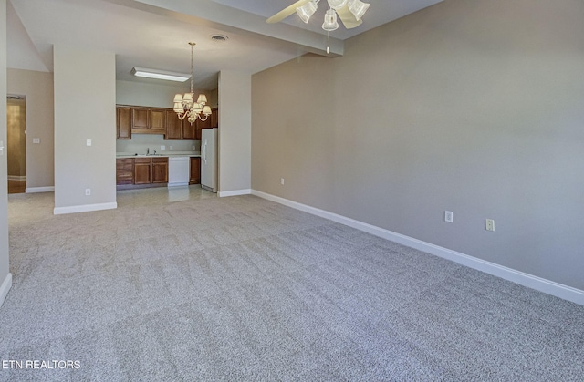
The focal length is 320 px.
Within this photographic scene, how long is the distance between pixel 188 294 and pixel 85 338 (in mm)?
747

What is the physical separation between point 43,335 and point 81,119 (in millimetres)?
4200

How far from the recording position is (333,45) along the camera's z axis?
4.44 m

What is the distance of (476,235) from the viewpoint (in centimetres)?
319

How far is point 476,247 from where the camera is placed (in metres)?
3.19

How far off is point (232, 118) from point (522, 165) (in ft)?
17.6

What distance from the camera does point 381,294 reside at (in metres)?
2.59

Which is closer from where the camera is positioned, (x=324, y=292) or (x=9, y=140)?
(x=324, y=292)

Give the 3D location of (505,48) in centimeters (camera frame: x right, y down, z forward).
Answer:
(194, -129, 288)

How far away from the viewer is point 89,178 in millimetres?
5316

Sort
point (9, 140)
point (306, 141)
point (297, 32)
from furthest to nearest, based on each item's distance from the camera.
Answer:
1. point (9, 140)
2. point (306, 141)
3. point (297, 32)

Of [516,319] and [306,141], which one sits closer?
[516,319]

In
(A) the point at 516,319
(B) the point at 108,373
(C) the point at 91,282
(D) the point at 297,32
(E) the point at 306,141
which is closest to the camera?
(B) the point at 108,373

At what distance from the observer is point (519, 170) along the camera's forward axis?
9.35 ft

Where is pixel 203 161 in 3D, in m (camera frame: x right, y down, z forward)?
(-2.23, -0.73, 7.94)

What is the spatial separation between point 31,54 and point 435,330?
7816mm

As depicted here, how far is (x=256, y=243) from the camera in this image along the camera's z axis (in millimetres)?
3795

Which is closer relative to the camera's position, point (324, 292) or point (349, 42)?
point (324, 292)

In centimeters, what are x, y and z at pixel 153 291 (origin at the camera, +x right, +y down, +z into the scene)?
(-113, 82, 259)

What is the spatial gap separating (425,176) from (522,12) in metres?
1.70

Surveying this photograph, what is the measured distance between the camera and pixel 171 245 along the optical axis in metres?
3.68

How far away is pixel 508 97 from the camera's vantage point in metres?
2.88

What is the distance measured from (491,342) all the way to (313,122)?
4.00 meters
